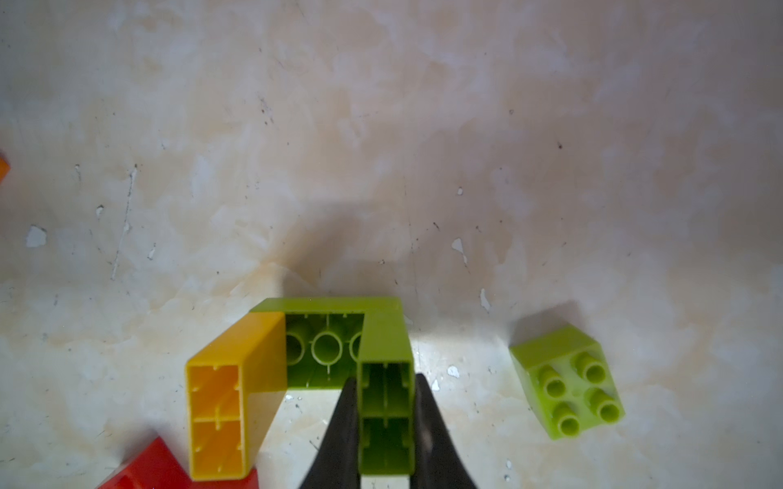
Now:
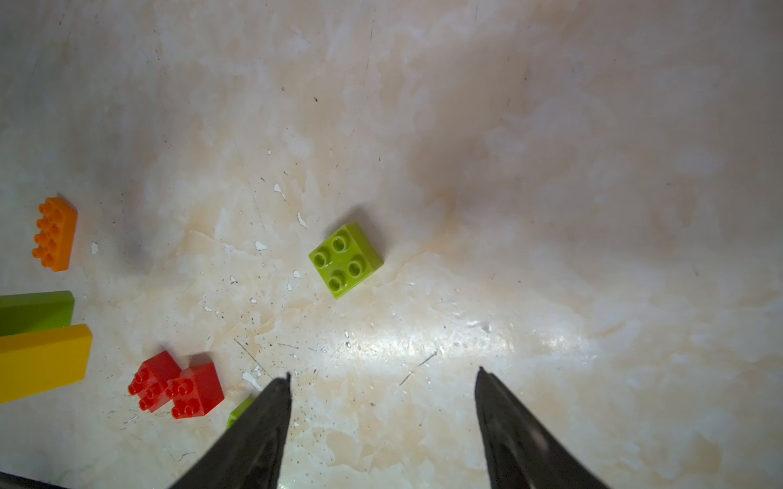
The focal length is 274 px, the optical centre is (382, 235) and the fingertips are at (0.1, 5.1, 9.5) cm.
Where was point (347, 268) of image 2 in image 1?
[599, 408]
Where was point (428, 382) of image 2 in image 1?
out of view
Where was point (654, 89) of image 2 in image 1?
out of view
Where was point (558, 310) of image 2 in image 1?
out of view
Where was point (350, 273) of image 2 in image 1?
[601, 415]
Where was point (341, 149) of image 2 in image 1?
[577, 225]
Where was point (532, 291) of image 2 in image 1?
out of view
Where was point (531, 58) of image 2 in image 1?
out of view
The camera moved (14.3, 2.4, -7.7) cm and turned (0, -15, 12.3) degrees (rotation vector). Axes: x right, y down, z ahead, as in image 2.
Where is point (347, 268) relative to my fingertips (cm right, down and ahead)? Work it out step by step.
Same point in image 1: (599, 408)
Lens distortion: small
Without the rotation = (599, 408) rotated by (0, 15, -12.3) degrees = (800, 390)
Shift in x = 800 − 347 = 453 px
Pixels from centre = 800 − 382 = 418 px
Depth = (focal length × move right − pixels from centre × move ahead) / shift = (274 × 14.3 − 418 × (-7.7)) / 453 = (3918.2 − (-3218.6)) / 453 = 7136.8 / 453 = 15.8 cm
Right of the camera = (x − centre x) × depth / focal length = (347 − 382) × 15.8 / 274 = -2.0 cm
Down from the camera = (y − centre y) × depth / focal length = (268 − 235) × 15.8 / 274 = 1.9 cm
From the fingertips = (right, down, depth) − fingertips = (-2.0, 1.9, 15.8) − (0.1, 5.1, 9.5) = (-2.1, -3.2, 6.3) cm
Is that point where the fingertips would close? no
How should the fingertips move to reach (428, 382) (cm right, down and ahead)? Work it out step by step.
Same point in image 1: out of view, so can't triangulate
Depth ≈ 17.6 cm
Right of the camera ≈ 3.0 cm
Down from the camera ≈ 8.8 cm
From the fingertips = (right, down, depth) − fingertips = (3.0, 8.8, 17.6) − (0.1, 5.1, 9.5) = (2.9, 3.7, 8.1) cm
Is that point where the fingertips would close? no
